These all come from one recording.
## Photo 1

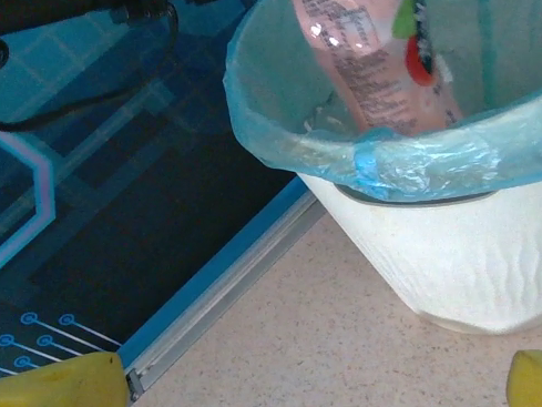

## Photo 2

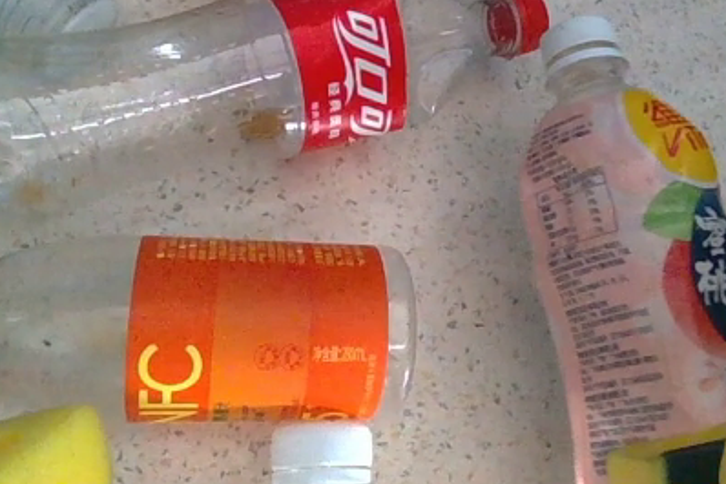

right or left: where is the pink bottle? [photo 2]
Right
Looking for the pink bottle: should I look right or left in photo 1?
Right
